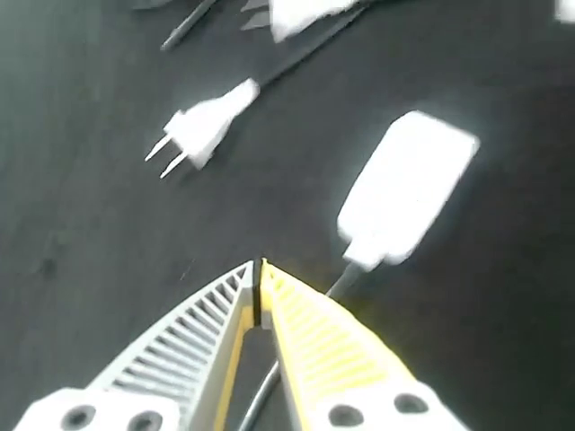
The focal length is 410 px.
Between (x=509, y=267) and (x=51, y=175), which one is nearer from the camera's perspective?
(x=509, y=267)

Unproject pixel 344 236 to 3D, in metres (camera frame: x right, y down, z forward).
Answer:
(0.027, 0.011, 0.167)

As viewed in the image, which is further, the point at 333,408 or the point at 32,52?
the point at 32,52

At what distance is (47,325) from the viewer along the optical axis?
18.3cm

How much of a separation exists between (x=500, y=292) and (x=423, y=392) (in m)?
0.091

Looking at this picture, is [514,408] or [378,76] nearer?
[514,408]

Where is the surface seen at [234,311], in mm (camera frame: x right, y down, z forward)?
(-11, 26, 105)

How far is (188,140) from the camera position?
0.609 feet

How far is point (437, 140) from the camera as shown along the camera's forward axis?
0.504ft

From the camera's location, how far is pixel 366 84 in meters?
0.189

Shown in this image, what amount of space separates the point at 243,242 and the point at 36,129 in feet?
0.450

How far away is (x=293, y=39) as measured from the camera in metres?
0.205

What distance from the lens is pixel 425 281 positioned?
156mm

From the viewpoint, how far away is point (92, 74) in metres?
0.226

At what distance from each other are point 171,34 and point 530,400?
0.230m

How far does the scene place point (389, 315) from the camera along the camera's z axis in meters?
0.155

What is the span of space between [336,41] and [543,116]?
0.096m

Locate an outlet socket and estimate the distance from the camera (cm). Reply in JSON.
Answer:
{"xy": [409, 189], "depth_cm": 15.0}
